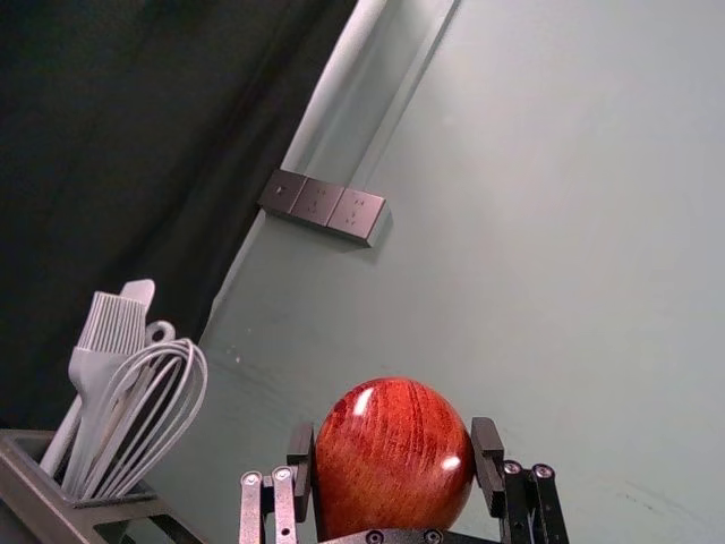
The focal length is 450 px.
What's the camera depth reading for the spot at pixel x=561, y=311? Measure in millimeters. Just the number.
687
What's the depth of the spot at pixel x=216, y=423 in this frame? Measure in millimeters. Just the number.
829
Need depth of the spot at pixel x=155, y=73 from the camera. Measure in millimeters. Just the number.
742
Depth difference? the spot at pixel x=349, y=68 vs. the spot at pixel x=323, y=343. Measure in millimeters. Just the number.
180
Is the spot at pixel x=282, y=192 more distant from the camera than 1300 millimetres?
no
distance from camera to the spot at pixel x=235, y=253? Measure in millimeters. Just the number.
917
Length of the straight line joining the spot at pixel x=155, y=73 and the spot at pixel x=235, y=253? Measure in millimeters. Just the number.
353
